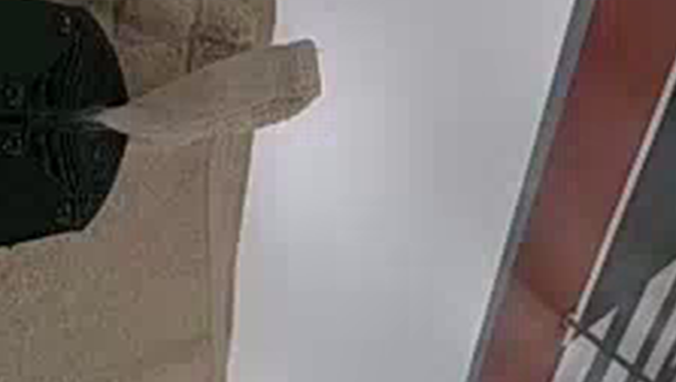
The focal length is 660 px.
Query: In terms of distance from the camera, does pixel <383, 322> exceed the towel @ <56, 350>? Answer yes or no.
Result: yes
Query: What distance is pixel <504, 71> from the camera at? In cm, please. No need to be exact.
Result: 42
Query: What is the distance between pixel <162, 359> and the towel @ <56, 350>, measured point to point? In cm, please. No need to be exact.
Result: 6
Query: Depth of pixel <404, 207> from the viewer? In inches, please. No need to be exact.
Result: 17
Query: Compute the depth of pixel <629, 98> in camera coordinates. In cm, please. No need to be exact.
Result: 272
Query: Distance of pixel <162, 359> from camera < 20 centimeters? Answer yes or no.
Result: no
